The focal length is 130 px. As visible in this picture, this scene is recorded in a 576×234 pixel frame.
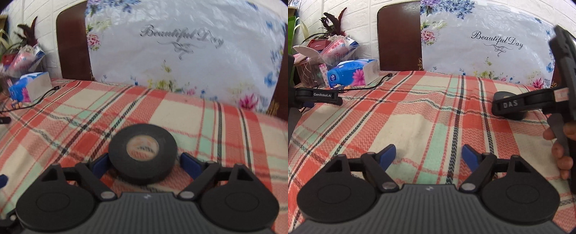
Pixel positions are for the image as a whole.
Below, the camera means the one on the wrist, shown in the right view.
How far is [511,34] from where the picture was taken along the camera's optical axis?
0.954 feet

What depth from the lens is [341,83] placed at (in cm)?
30.4

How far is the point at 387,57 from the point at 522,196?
1.652ft

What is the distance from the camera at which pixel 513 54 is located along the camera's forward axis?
323 millimetres

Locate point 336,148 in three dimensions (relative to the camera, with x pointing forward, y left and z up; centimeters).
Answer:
(14.6, 12.3, -4.3)

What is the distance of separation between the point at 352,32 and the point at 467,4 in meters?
0.451

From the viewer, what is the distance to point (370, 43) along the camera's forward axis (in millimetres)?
427

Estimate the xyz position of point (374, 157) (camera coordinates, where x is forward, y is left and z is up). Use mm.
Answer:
(95, 42, -32)

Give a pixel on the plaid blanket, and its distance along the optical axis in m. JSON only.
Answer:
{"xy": [414, 115], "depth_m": 0.202}

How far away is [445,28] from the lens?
33.6 centimetres

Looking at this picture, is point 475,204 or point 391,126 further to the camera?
point 391,126

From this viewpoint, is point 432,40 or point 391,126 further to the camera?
point 432,40

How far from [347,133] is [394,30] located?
371mm

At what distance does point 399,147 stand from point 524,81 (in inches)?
17.23

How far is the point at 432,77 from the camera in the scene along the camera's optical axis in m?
0.356

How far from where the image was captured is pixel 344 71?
0.289 m

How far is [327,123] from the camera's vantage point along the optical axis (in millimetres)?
190

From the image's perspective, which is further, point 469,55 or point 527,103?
point 469,55
